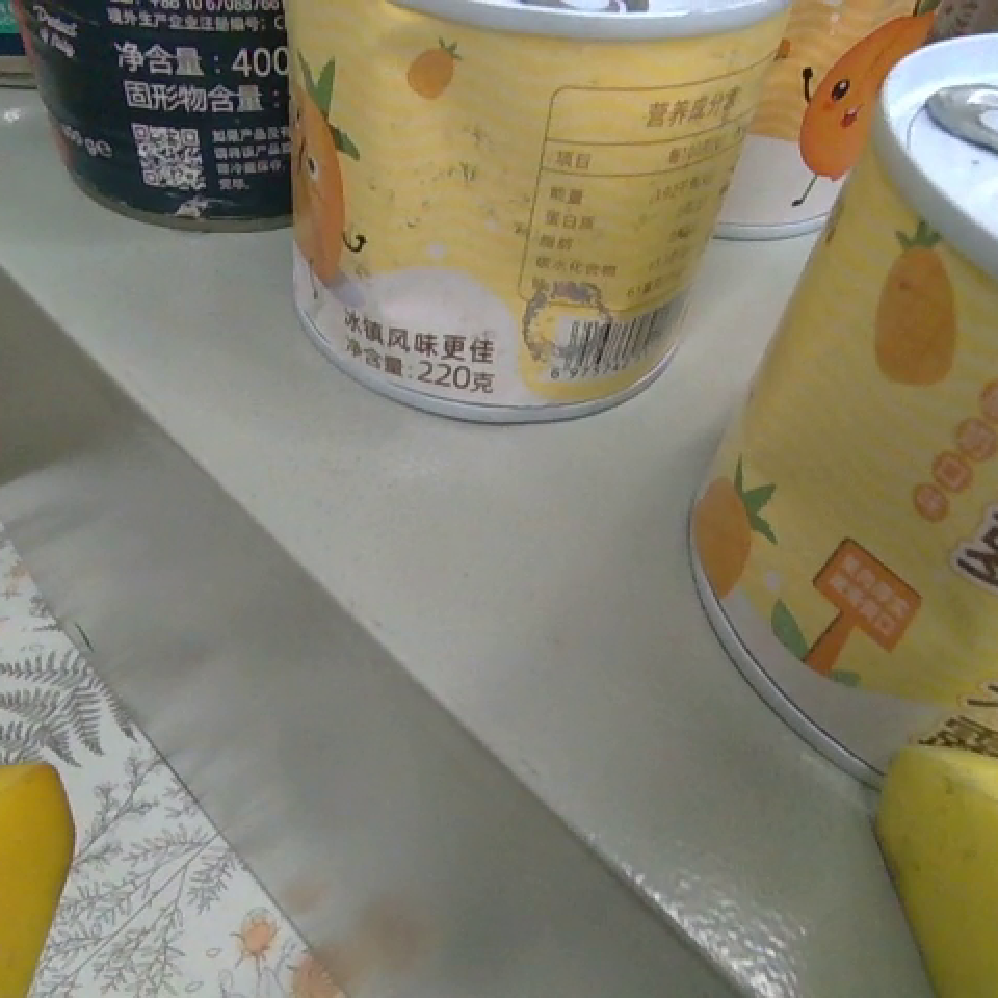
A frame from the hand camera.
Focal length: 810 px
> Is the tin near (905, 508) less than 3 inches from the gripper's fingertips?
yep
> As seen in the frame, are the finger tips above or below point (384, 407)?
below
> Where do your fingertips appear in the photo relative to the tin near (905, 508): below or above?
below
